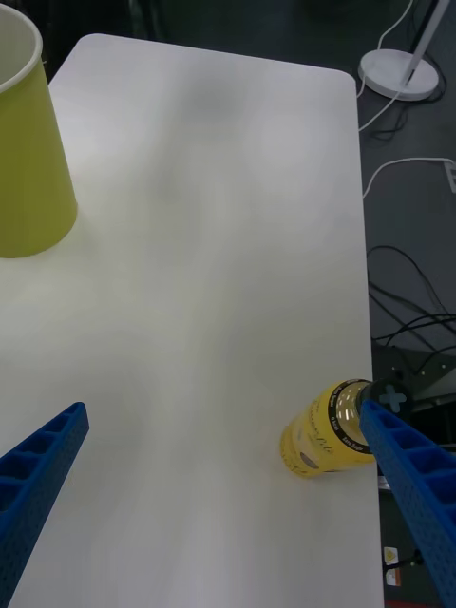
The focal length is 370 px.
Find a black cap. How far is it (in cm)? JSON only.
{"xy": [393, 395], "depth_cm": 23.6}
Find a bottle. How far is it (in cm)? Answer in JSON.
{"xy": [332, 431], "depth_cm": 26.9}
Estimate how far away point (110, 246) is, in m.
0.535
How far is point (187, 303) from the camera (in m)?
0.498
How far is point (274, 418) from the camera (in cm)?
43.1
